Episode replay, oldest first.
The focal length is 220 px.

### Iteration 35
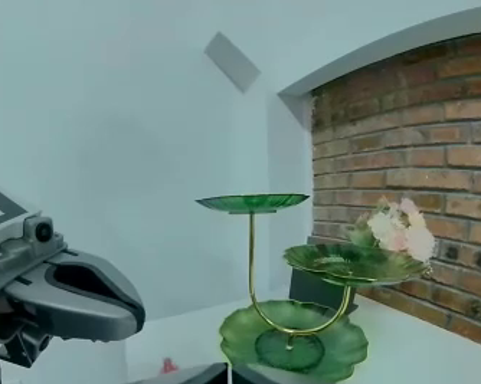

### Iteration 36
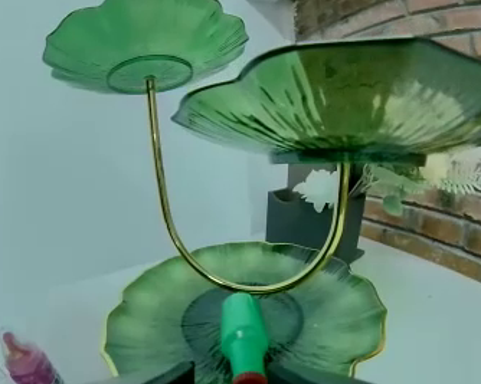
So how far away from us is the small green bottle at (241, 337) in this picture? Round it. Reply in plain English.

It's about 12 cm away.

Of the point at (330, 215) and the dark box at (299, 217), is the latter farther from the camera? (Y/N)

Y

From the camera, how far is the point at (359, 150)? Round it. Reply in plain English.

It's about 10 cm away.

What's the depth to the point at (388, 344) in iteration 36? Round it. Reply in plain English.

Maybe 15 cm.

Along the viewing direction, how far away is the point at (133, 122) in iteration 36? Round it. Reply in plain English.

I'd say 60 cm.

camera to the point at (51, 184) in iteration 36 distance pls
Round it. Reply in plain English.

Approximately 51 cm.

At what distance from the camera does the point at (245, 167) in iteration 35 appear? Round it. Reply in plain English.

86 cm.

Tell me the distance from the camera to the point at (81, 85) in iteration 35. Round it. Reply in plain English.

Somewhere near 65 cm.

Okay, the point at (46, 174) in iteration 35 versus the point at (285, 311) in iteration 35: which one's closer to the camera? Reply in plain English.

The point at (285, 311) in iteration 35 sits closer.

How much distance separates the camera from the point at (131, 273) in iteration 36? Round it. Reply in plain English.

33 cm or so.

